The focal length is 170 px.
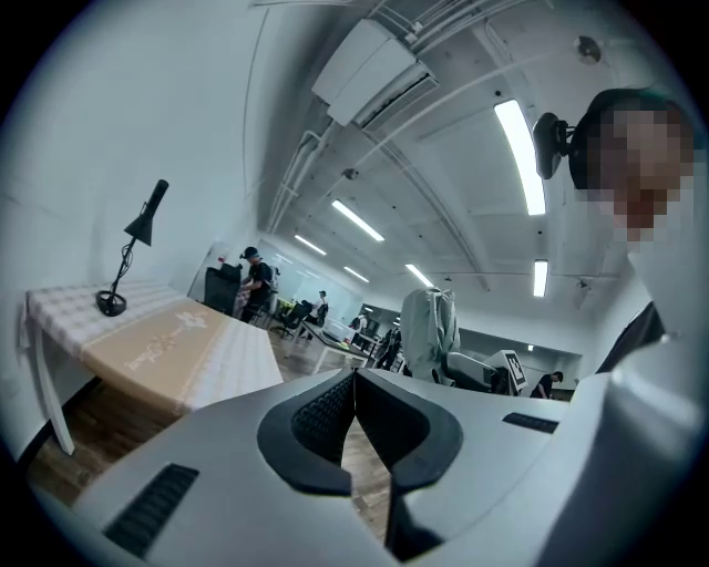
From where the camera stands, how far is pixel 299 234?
17.565 ft

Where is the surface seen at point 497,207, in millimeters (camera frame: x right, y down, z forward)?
(2166, -1163, 1928)

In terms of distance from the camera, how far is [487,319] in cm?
367.6

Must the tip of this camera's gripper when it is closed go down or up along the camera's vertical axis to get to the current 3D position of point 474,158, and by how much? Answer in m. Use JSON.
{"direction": "up", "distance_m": 1.635}

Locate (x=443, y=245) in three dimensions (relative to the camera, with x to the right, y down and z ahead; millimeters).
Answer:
(2079, -917, 3557)

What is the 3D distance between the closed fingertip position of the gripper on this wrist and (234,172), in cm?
222.5

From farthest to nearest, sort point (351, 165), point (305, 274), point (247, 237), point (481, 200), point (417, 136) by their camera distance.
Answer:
point (305, 274) → point (247, 237) → point (351, 165) → point (481, 200) → point (417, 136)

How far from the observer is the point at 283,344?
329.7 cm

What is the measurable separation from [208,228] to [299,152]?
1.477 m

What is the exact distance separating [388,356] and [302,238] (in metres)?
4.355

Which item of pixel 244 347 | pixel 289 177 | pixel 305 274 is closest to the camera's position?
pixel 244 347

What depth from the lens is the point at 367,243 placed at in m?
5.264

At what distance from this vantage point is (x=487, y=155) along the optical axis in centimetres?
138.9

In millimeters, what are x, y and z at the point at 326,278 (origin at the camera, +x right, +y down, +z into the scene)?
(-906, -205, 5439)

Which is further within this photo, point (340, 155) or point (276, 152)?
point (340, 155)

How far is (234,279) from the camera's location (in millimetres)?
1717

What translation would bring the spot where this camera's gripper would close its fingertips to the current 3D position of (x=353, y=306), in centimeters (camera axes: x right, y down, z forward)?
(-0.5, 66.3, 542.0)

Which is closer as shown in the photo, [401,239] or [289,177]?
[289,177]

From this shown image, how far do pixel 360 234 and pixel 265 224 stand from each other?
10.311ft

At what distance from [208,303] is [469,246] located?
4.268m

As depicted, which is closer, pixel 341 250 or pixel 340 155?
pixel 340 155

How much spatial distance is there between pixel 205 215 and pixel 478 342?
5.922 metres

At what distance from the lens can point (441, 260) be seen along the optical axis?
414.3 centimetres

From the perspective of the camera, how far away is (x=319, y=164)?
299.0 cm

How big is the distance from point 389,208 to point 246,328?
3395mm

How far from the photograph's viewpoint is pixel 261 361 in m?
0.747

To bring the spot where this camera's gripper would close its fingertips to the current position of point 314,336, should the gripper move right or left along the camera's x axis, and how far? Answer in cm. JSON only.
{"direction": "left", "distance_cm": 55.9}
